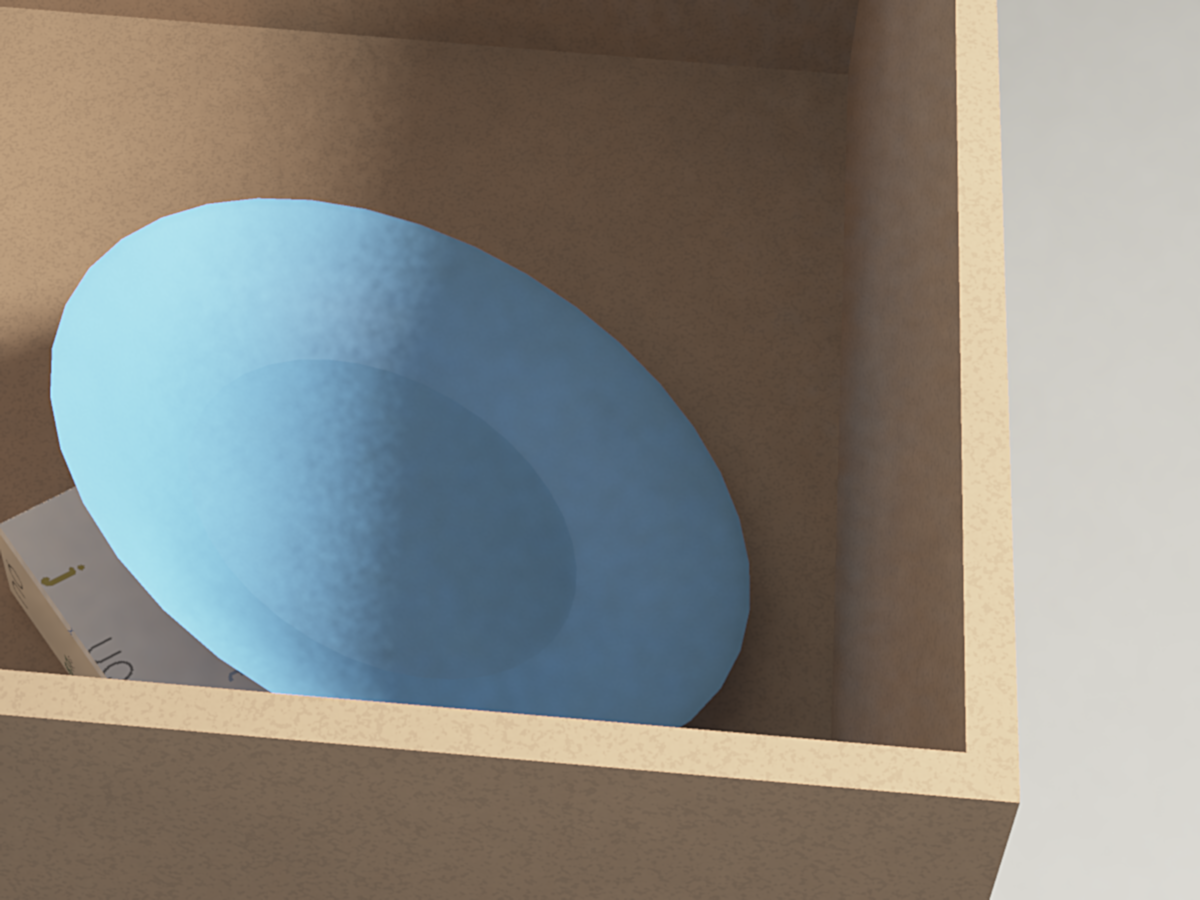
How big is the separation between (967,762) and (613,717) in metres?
0.227

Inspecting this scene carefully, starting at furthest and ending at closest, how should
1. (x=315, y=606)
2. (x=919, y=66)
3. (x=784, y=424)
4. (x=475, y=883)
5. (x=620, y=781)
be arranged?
(x=784, y=424), (x=315, y=606), (x=919, y=66), (x=475, y=883), (x=620, y=781)

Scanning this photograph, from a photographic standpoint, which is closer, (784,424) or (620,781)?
(620,781)

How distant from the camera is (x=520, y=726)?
0.371 meters

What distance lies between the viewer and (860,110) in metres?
0.712

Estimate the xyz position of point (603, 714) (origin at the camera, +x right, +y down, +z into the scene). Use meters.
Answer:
(0.001, 0.062, 0.591)

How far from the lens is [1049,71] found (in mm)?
1949

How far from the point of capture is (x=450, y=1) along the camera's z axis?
771 mm

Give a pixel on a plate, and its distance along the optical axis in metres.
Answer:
(395, 470), 0.636 metres

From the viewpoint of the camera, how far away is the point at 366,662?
0.586 m

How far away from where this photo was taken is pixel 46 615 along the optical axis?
0.622m

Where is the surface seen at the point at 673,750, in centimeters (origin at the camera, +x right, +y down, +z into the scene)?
(1.1, 4.4, 36.9)

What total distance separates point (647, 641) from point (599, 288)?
0.451 ft

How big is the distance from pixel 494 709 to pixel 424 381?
11.3 centimetres

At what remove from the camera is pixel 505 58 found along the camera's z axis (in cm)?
78.1

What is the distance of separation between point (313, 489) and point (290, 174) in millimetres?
158

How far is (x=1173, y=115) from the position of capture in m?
1.923

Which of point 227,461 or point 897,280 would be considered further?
point 227,461
